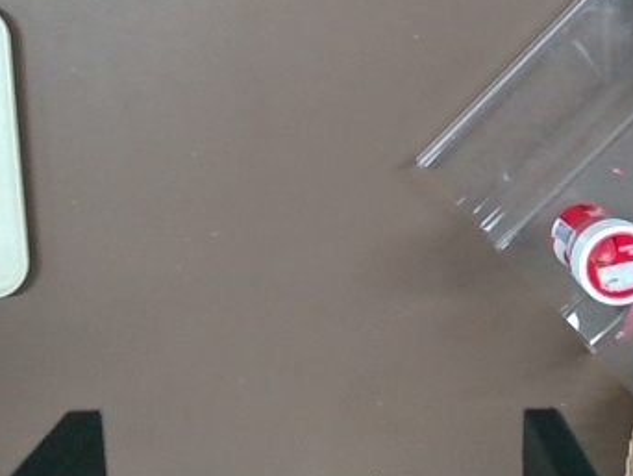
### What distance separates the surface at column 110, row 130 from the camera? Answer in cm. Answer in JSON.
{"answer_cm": 63.3}

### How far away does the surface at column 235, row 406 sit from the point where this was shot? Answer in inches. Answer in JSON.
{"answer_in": 27.0}

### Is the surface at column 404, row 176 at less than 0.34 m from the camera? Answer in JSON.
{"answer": false}

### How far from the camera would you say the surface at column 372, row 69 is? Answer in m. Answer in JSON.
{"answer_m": 0.598}

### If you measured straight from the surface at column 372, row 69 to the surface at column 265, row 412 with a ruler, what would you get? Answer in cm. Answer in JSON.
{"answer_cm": 32.0}

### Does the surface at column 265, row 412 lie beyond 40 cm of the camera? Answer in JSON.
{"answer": true}

